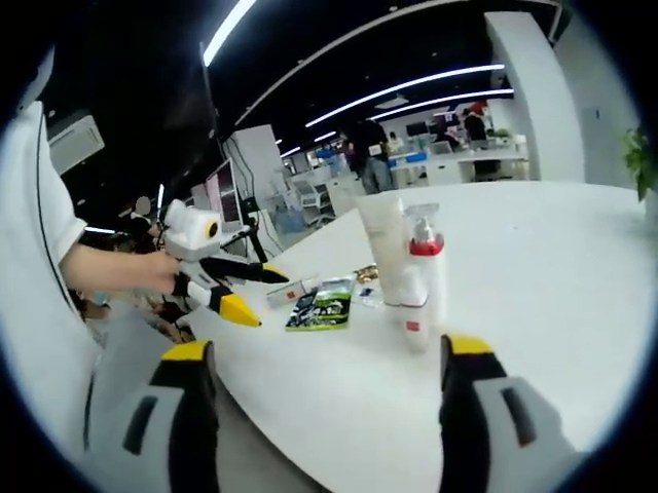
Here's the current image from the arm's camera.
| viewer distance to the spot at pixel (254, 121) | 170.1 in |
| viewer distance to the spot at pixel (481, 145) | 99.7 in |
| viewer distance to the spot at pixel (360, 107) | 182.1 in |
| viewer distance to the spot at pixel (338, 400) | 7.9 in |
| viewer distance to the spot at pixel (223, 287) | 9.0 in |
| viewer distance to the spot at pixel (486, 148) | 99.4 in |
